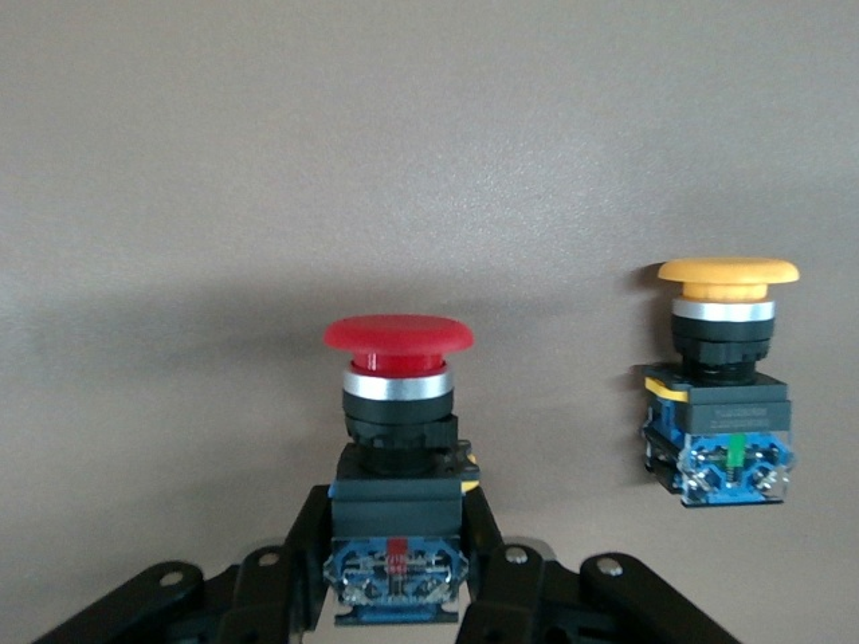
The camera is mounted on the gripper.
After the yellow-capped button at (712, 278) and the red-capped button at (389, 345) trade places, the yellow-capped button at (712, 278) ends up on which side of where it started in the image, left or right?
left
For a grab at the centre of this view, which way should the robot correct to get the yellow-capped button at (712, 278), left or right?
right
